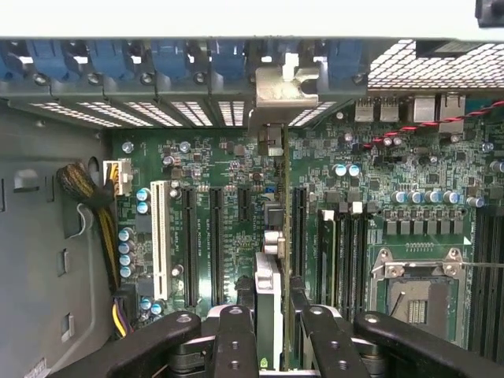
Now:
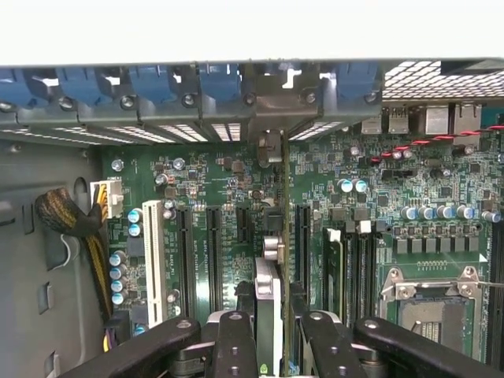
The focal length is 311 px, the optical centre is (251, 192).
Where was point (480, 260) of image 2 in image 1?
[465, 242]
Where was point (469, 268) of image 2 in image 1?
[454, 250]
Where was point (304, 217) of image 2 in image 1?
[300, 198]
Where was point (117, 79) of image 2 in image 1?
[139, 59]
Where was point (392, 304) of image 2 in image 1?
[382, 283]
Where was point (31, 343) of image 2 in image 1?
[51, 301]
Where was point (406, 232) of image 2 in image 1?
[396, 215]
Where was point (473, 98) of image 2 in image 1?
[457, 88]
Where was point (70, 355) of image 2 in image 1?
[82, 320]
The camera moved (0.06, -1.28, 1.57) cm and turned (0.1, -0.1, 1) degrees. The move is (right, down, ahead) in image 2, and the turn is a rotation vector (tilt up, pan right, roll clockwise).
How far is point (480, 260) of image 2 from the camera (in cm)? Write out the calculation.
Match in image 1: (465, 242)
Lens distortion: small
Corrected for the turn = (465, 242) rotated by (-0.1, 0.1, -1) degrees = (467, 239)
Disparity in y = 239 - 260 = -21 px
Pixels from centre = 239 - 192 = 47 px
Depth = (focal length · move down - pixels from centre · move ahead) / disparity = (311 · (-1.28) - 47 · 1.57) / (-21) = (-398.08 - 73.79) / (-21) = -471.87 / (-21) = 22.5 cm
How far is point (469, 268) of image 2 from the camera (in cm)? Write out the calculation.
Match in image 1: (454, 250)
Lens distortion: small
Corrected for the turn = (454, 250) rotated by (-0.1, 0.1, -1) degrees = (456, 247)
Disparity in y = 247 - 268 = -21 px
Pixels from centre = 247 - 192 = 55 px
Depth = (focal length · move down - pixels from centre · move ahead) / disparity = (311 · (-1.28) - 55 · 1.57) / (-21) = (-398.08 - 86.35) / (-21) = -484.43 / (-21) = 23.1 cm
